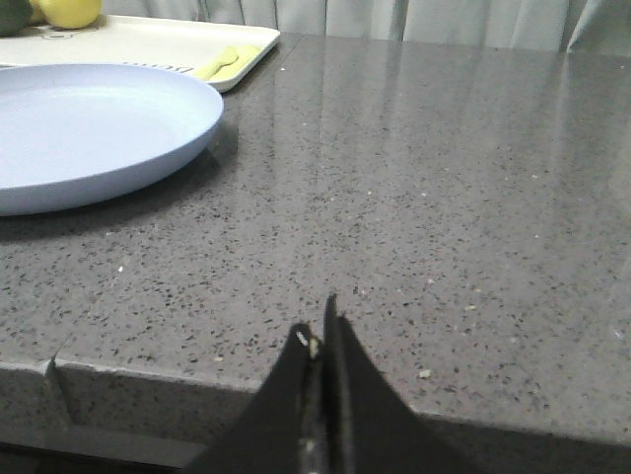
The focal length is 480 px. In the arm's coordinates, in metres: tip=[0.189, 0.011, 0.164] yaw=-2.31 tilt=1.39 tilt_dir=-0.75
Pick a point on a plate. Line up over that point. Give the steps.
Plate: at (93, 132)
Spot straight below the gripper: below the picture
Offset right in the picture: about -0.167 m
Offset up in the picture: about 0.267 m
Picture right, in the arm's axes = (cos(yaw), sin(yaw)) = (cos(-2.31), sin(-2.31)) = (-0.674, -0.739)
Picture up, in the arm's axes = (-sin(yaw), cos(yaw)) = (0.739, -0.674)
Move = offset right * picture right + offset up * picture up = -0.167 * (-0.674, -0.739) + 0.267 * (0.739, -0.674) = (0.310, -0.057) m
New position = tip + move = (0.189, 0.011) + (0.310, -0.057) = (0.499, -0.046) m
Length of the move = sqrt(0.310^2 + (-0.057)^2) = 0.315 m
Lined up to begin with (within 0.02 m)? 0.315 >= 0.02, so no
